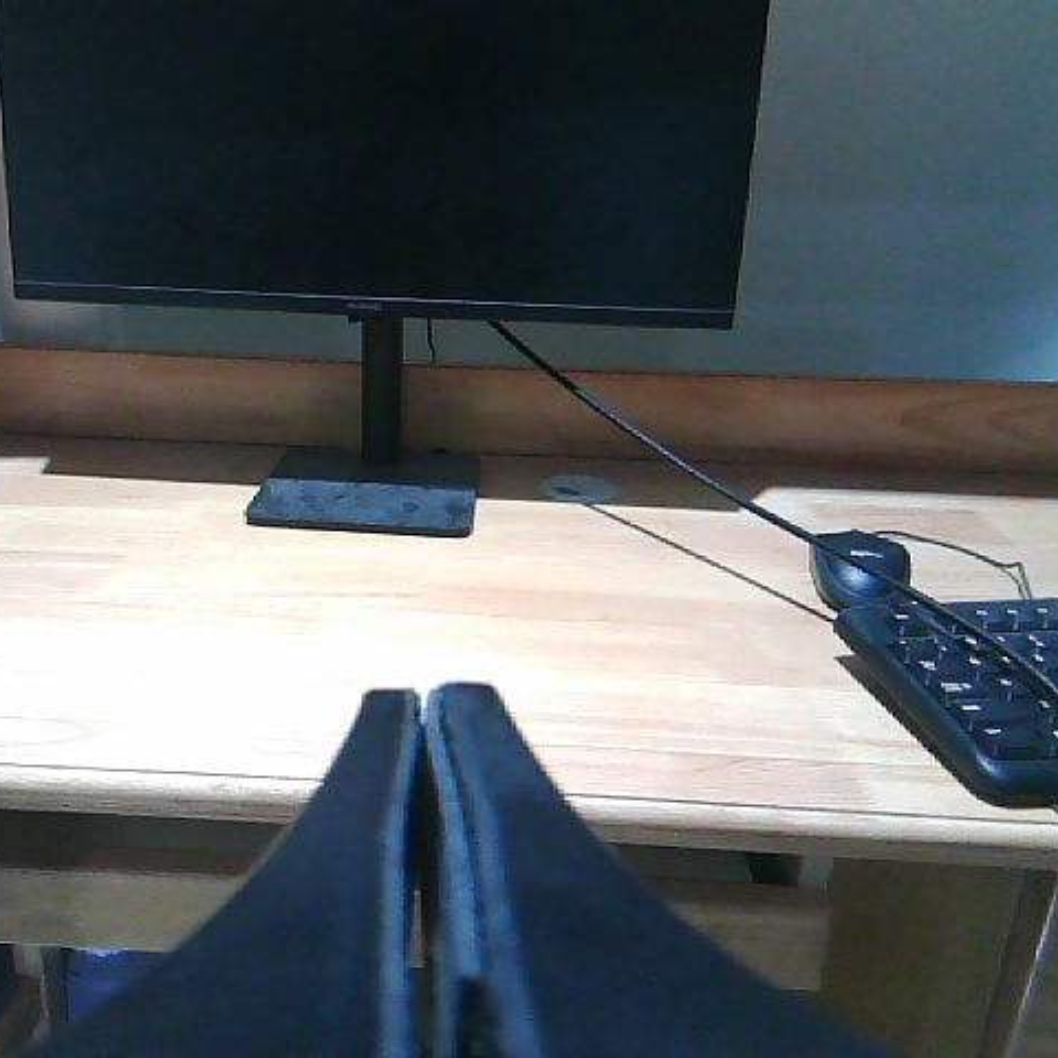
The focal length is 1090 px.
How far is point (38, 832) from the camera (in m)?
0.564
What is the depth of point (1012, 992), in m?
0.564
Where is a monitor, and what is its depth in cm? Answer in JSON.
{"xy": [382, 144], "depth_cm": 78.1}
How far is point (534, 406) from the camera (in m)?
0.988
